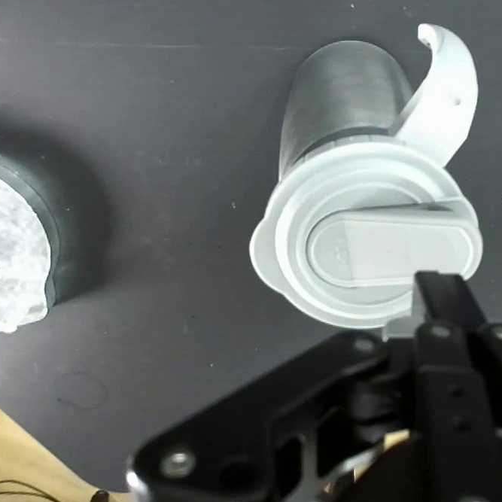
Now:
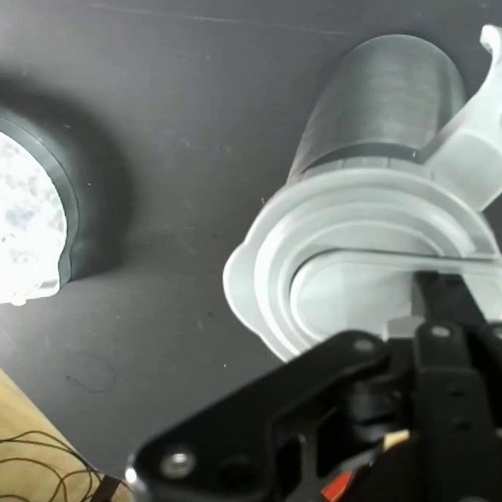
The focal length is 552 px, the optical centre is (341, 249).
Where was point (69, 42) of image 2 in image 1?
[39, 79]
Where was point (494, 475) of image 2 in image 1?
on the gripper
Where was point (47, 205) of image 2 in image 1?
[29, 233]
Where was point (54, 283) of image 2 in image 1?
[41, 307]
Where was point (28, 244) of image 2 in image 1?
[14, 273]
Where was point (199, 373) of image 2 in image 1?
[188, 376]
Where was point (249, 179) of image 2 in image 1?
[219, 187]
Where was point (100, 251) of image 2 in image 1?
[83, 271]
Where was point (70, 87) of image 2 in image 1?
[42, 120]
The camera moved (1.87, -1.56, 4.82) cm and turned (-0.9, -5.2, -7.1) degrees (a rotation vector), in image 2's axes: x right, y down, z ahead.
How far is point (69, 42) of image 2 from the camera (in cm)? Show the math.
In image 1: (39, 79)
Lens distortion: small
Corrected for the turn = (39, 79) rotated by (0.9, 5.2, 7.1) degrees = (122, 45)
Disparity in x = 122 - 69 = 53 px
Pixels from centre = 122 - 341 = -219 px
Depth = (focal length * move right - pixels from centre * move ahead) / disparity = (552 * 1.87 - (-219) * 4.82) / 53 = (1032.24 - (-1055.58)) / 53 = 2087.82 / 53 = 39.4 cm
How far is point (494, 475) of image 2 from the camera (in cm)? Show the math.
In image 1: it moves with the camera, so can't triangulate
Estimated depth: about 7.5 cm
